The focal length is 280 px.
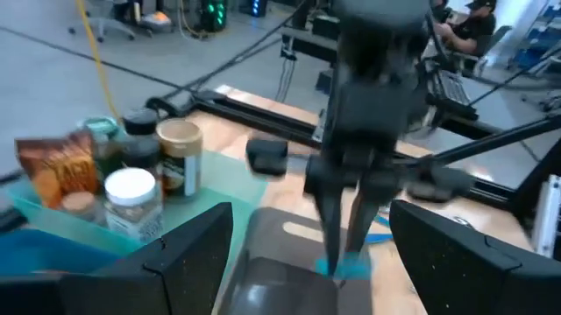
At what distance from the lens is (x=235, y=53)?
3981mm

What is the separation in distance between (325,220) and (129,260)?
17.3 centimetres

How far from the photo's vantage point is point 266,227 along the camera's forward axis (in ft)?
1.139

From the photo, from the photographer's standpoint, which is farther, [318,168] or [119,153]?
[119,153]

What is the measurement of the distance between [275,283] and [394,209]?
0.284m

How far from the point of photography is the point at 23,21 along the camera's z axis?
3.344 meters

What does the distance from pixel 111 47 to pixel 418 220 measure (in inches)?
157.16

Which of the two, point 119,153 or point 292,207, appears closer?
point 119,153

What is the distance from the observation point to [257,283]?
1.123ft

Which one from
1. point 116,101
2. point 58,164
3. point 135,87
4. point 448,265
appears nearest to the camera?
point 448,265

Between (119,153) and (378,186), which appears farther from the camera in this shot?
(119,153)

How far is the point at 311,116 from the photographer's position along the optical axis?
75.1 centimetres

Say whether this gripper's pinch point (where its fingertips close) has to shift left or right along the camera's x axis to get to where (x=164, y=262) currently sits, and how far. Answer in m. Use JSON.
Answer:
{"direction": "left", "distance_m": 0.036}

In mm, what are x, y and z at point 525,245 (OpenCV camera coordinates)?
(435, 152, 504)

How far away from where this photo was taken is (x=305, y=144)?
0.631 m

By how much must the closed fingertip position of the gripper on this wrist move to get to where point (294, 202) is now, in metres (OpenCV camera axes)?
(0.009, 0.051, 0.367)

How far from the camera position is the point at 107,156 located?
1.166 feet

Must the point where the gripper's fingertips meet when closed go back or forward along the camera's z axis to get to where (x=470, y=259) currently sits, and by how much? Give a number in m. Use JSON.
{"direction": "back", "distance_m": 0.044}

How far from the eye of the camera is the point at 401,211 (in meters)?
0.096

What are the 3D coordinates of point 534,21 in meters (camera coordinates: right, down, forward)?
(3.624, -2.013, 4.062)

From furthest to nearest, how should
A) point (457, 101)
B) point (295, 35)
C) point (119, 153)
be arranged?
point (295, 35), point (457, 101), point (119, 153)

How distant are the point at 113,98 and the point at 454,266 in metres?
2.761

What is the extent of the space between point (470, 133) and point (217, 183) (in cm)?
74.9

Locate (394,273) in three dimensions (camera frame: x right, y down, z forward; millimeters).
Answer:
(157, 158, 395)

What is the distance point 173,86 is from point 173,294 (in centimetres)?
300.5

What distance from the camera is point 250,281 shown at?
343 mm

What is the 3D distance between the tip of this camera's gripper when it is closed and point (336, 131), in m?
0.115
